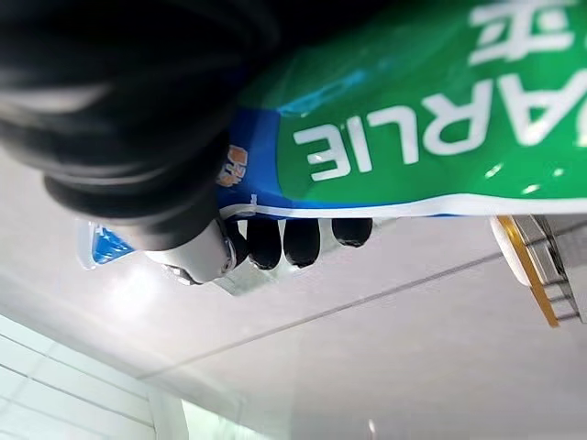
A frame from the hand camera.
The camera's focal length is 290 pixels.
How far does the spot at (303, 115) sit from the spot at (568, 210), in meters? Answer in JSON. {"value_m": 0.064}
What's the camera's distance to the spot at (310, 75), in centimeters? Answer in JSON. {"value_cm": 6.9}
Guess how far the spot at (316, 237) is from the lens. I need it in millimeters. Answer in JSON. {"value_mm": 128}
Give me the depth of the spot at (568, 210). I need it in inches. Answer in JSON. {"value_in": 2.5}
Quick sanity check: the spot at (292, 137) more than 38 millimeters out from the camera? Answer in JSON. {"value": true}
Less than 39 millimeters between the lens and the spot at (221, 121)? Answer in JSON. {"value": false}
